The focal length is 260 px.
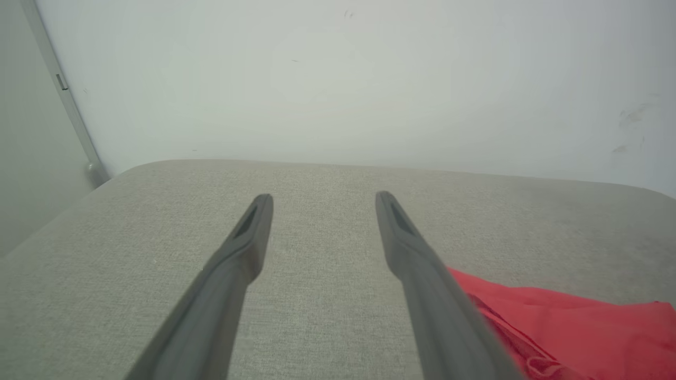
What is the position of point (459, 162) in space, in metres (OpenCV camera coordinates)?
(0.324, -0.046, 0.684)

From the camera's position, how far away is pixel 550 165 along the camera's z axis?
683mm

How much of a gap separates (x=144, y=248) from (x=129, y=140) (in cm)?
55.9

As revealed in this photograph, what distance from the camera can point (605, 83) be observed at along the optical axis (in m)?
0.575

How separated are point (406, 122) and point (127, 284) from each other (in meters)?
0.593

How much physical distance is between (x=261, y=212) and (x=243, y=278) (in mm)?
23

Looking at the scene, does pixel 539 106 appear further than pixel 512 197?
Yes

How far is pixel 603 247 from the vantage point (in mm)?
314

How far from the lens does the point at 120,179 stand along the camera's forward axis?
1.400 ft

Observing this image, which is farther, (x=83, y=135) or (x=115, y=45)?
(x=83, y=135)

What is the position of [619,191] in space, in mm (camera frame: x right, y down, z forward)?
(533, 24, 463)

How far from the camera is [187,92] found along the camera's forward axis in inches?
24.04

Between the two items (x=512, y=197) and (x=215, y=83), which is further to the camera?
(x=215, y=83)

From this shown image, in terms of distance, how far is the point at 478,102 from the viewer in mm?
606

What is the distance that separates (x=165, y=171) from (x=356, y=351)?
16.74 inches

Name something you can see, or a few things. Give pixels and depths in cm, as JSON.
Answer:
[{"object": "garment", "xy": [570, 327], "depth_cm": 22.1}, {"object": "grey upright rail", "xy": [64, 89], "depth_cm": 59.6}]

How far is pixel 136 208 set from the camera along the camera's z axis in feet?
1.134

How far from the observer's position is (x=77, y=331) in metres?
0.201
